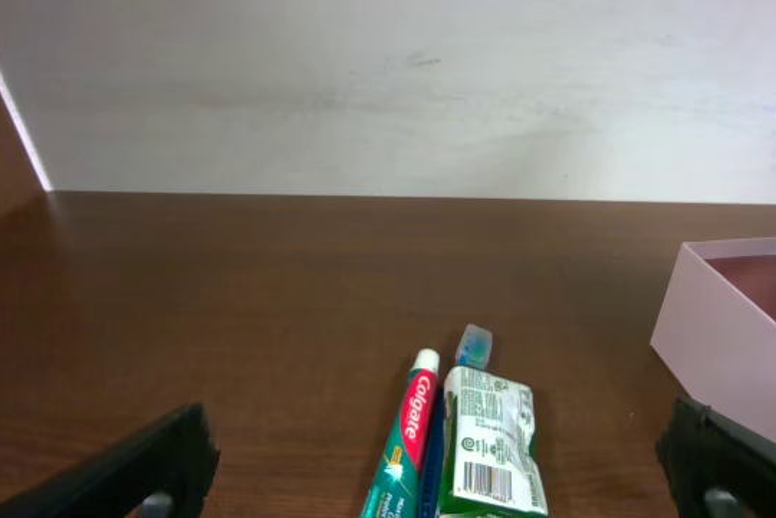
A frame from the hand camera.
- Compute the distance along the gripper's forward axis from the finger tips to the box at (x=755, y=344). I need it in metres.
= 0.137
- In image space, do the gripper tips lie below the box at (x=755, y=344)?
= yes
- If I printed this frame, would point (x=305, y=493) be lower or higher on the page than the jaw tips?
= lower
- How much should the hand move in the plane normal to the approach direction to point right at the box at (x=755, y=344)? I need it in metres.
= 0.172 to the right / 0.081 down
